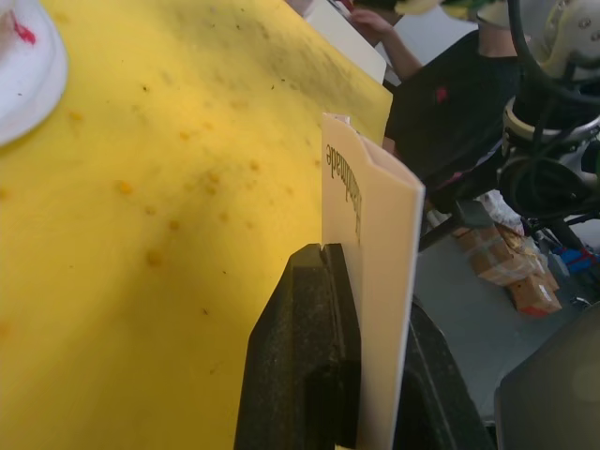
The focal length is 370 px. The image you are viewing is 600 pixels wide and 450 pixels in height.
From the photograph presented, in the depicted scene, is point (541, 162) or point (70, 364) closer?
point (70, 364)

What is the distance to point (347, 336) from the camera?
6.2cm

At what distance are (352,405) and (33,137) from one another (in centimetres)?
13.5

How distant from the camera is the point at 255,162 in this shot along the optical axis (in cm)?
20.0

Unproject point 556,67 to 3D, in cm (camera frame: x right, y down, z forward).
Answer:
(17.3, -10.4, 24.1)

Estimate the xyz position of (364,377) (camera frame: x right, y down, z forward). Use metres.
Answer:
(0.011, 0.025, 0.060)

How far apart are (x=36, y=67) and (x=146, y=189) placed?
0.055m

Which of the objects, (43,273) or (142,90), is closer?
(43,273)

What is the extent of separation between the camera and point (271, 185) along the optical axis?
199 mm

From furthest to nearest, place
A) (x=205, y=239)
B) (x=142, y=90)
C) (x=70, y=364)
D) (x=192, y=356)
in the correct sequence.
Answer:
(x=142, y=90), (x=205, y=239), (x=192, y=356), (x=70, y=364)

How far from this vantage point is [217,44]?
243 mm

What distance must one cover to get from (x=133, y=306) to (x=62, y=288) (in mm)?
21

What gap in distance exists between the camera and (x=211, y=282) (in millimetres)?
141

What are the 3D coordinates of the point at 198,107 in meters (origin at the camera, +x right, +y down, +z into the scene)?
(-0.053, -0.062, 0.194)

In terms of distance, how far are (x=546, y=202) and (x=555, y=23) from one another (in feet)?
0.455

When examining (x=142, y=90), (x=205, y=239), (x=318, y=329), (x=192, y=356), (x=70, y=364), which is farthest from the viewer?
(x=142, y=90)

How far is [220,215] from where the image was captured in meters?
0.163

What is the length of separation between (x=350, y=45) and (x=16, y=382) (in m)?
0.514

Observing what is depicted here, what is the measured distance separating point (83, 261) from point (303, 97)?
0.211 metres

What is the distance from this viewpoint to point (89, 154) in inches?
5.40

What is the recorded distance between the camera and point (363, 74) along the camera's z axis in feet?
1.335

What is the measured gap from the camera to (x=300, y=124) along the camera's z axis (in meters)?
0.257

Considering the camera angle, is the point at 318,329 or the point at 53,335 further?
the point at 53,335
